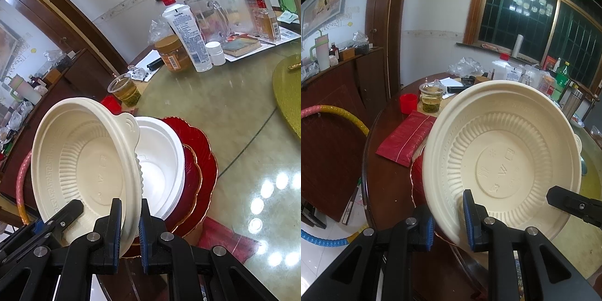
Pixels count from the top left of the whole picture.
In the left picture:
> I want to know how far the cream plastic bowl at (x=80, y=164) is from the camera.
17.9 centimetres.
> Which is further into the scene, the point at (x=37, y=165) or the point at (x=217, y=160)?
The point at (x=217, y=160).
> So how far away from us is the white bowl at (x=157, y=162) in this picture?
20.5 centimetres.
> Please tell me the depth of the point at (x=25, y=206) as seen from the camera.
76.3 centimetres.
